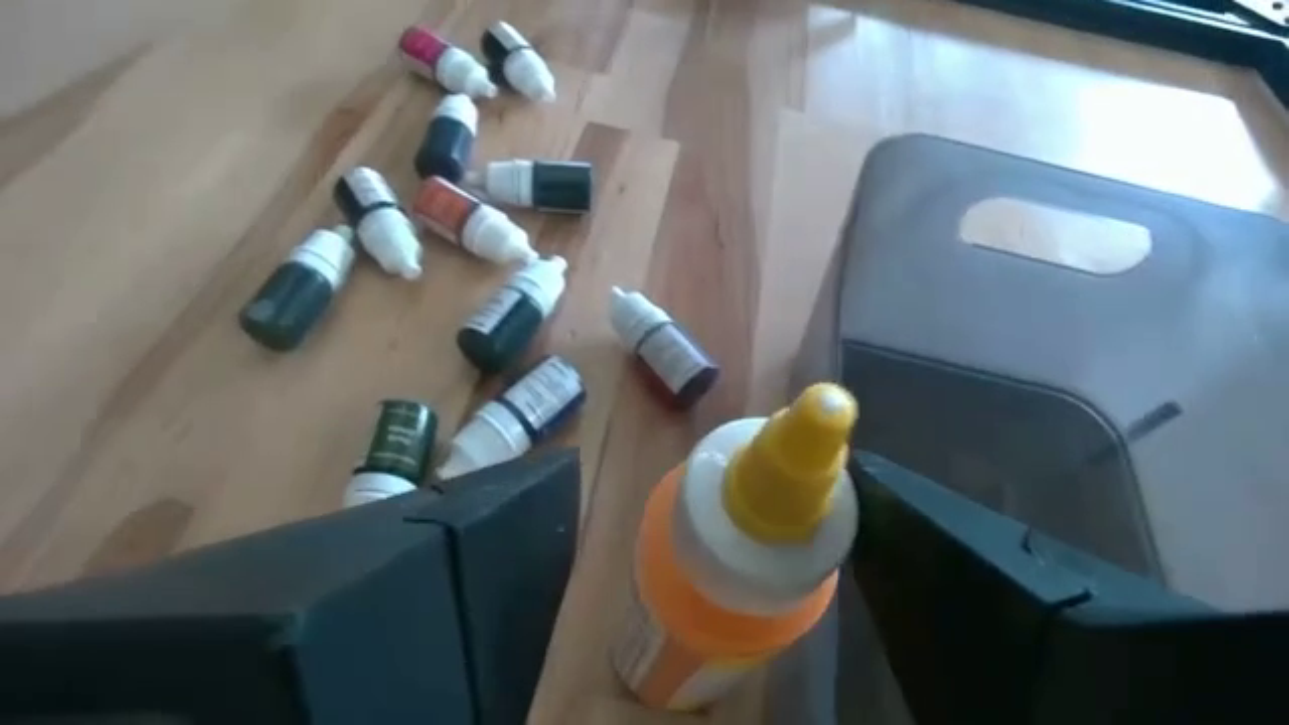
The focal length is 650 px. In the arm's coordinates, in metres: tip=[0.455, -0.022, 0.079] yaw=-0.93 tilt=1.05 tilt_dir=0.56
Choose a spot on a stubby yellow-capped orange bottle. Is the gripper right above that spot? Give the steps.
Stubby yellow-capped orange bottle: pixel (736, 542)
Going straight down, the gripper lands at: (719, 473)
Gap right in the picture ~ -0.002 m
Gap up in the picture ~ -0.017 m
Picture right, in the arm's axes = (cos(yaw), sin(yaw)) = (cos(-0.93), sin(-0.93)) = (0.598, -0.802)
Picture up, in the arm's axes = (-sin(yaw), cos(yaw)) = (0.802, 0.598)
Move = gap right * picture right + gap up * picture up = -0.002 * (0.598, -0.802) + (-0.017) * (0.802, 0.598) = (-0.015, -0.009) m
Target = tip + move = (0.455, -0.022) + (-0.015, -0.009) = (0.440, -0.031) m
Length of the move = sqrt((-0.015)**2 + (-0.009)**2) = 0.017 m
Lined up (within 0.02 m)? 0.017 < 0.02, so yes
